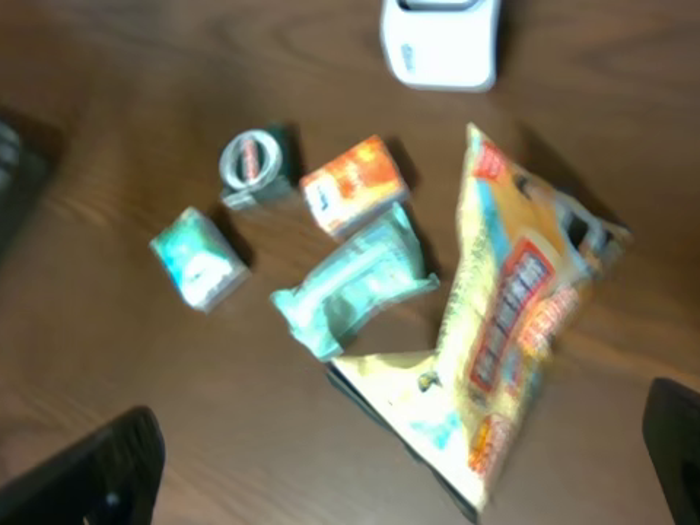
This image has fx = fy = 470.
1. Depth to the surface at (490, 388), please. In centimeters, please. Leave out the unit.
26
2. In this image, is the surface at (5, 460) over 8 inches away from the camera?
Yes.
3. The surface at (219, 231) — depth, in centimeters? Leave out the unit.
44
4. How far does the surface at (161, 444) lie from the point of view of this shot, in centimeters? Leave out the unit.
10
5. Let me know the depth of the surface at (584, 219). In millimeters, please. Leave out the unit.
283
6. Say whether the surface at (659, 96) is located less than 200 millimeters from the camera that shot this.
No.
